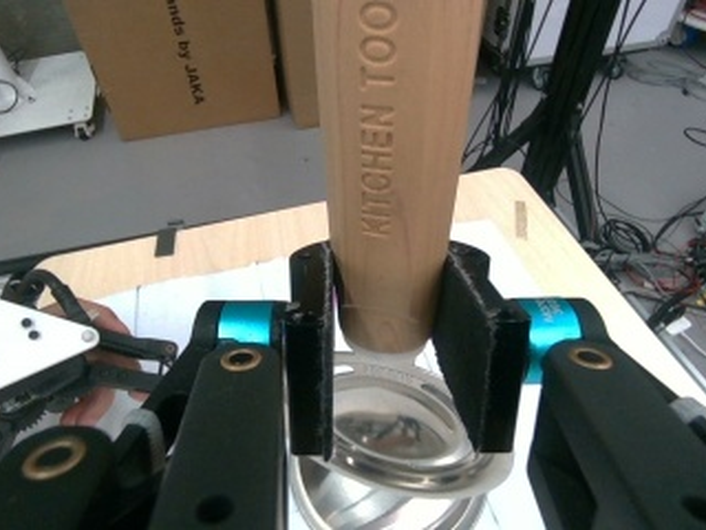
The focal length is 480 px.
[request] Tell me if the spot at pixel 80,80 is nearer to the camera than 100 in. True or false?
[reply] True
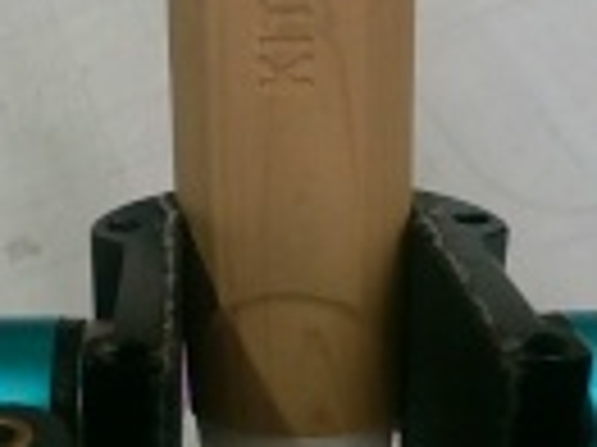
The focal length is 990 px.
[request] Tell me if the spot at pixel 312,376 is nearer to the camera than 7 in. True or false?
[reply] True
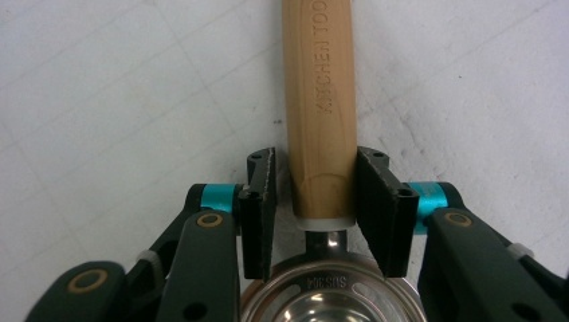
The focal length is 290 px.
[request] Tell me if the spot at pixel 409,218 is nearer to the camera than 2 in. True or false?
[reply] False
